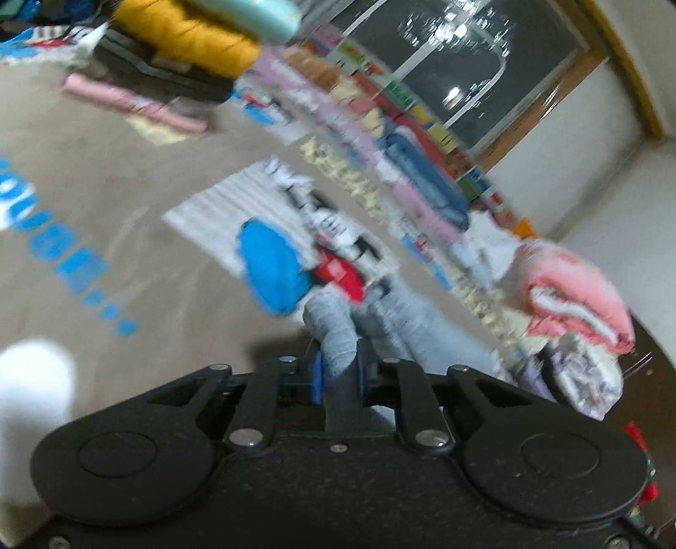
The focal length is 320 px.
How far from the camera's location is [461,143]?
5.364 feet

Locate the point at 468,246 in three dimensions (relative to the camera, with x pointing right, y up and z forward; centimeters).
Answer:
(57.8, 11.4, 132.5)

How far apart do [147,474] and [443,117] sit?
186.3cm

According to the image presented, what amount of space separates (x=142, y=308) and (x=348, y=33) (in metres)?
1.749

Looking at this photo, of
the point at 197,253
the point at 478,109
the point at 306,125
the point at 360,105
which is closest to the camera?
the point at 197,253

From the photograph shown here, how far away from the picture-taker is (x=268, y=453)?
0.055 m

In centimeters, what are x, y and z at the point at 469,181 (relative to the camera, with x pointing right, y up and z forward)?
(75.6, 52.8, 167.6)

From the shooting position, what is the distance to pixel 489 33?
127.0cm

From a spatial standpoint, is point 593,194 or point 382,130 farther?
point 593,194

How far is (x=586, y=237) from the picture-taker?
5.111ft

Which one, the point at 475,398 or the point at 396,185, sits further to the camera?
the point at 396,185

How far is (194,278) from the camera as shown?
0.657ft

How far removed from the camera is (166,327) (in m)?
0.159

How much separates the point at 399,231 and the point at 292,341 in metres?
0.593

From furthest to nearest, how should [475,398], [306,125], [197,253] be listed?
[306,125] → [197,253] → [475,398]

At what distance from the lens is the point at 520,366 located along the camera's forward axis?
680 mm

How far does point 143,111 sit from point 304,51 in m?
1.172

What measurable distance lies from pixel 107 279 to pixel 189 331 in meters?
0.059

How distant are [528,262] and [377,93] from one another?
3.700 ft

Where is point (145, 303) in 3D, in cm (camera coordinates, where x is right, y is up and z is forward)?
(-11.3, -1.8, 15.8)

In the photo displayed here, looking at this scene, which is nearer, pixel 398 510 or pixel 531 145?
pixel 398 510

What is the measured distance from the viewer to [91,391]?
0.103 metres

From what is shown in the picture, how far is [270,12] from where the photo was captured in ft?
0.801
